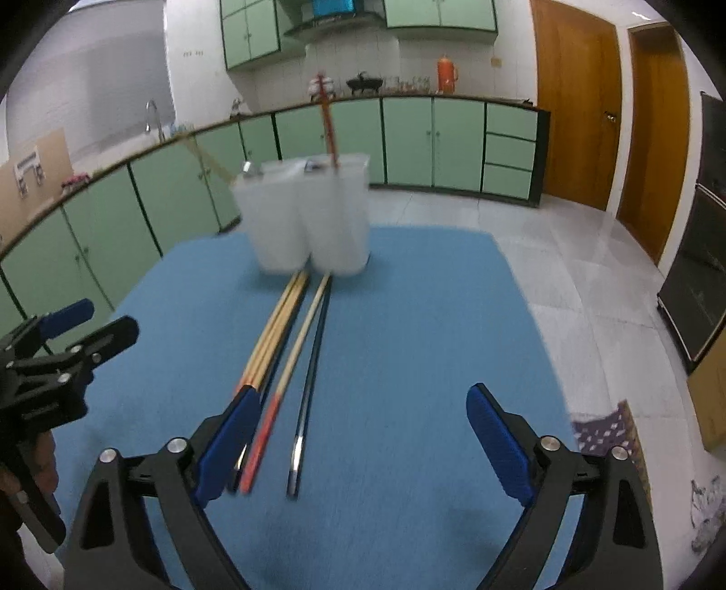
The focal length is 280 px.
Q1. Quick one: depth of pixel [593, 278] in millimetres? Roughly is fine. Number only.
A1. 1062

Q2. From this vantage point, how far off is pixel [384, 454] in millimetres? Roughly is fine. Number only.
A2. 163

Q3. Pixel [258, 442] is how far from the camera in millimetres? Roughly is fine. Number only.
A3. 169

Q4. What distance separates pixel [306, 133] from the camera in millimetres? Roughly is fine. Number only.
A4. 1894

